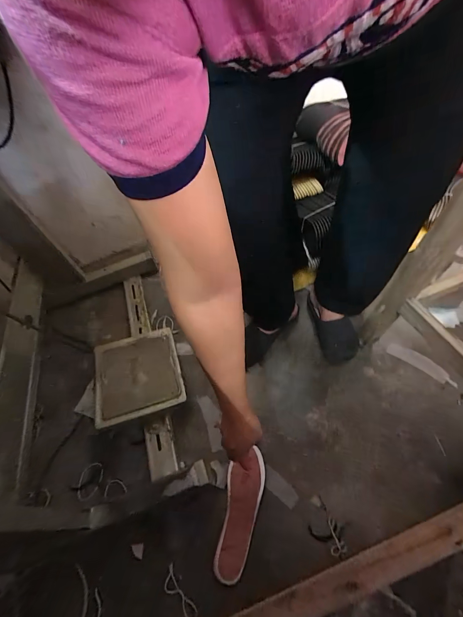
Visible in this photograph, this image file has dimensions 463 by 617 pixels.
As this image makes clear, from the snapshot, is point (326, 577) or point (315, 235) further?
point (315, 235)

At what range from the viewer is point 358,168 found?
0.514 metres

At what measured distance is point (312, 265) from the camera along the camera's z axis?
91.2cm

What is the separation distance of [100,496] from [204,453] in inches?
10.46

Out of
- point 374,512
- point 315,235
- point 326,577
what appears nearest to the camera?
point 326,577

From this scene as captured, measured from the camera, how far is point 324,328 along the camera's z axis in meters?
0.784

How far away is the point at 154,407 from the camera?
0.723 meters

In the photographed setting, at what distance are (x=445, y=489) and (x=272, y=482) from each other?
34.1 centimetres

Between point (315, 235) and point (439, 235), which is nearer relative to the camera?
point (439, 235)

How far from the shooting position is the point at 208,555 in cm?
58.1

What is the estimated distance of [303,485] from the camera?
612 millimetres

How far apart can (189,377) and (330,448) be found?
1.314 feet

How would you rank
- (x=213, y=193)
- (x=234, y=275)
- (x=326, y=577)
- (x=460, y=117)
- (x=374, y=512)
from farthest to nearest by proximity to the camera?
(x=374, y=512) > (x=326, y=577) > (x=460, y=117) > (x=234, y=275) > (x=213, y=193)

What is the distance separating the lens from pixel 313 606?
42.0 centimetres

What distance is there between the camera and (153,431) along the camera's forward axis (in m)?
0.715

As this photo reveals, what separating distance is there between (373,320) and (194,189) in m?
0.576

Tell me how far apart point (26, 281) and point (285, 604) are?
1.033 metres

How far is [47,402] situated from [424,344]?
110.6 cm

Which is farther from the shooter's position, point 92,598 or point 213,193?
point 92,598

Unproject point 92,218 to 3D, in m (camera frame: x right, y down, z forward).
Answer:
(-0.522, -0.338, 1.057)

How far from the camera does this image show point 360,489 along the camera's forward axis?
0.591 m

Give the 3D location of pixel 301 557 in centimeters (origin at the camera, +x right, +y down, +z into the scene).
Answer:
(13.7, 48.7, 54.3)

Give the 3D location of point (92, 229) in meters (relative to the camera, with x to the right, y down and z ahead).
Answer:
(-0.529, -0.299, 1.071)
